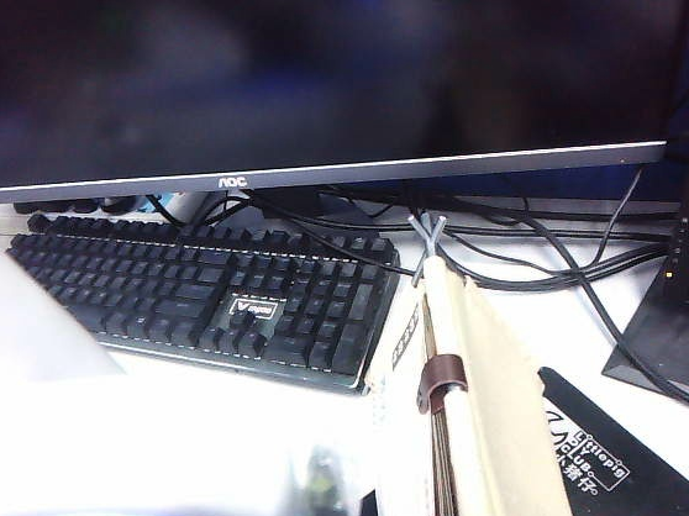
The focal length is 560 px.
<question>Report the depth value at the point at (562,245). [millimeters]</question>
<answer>478 mm.</answer>
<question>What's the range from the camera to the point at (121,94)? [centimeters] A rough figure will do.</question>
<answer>40 cm.</answer>
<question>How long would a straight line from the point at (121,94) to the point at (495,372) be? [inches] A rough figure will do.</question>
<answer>12 in.</answer>
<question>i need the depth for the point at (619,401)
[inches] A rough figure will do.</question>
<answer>16 in.</answer>
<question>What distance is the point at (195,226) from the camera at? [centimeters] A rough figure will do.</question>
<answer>56 cm.</answer>
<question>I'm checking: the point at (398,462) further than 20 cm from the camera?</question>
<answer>Yes.</answer>
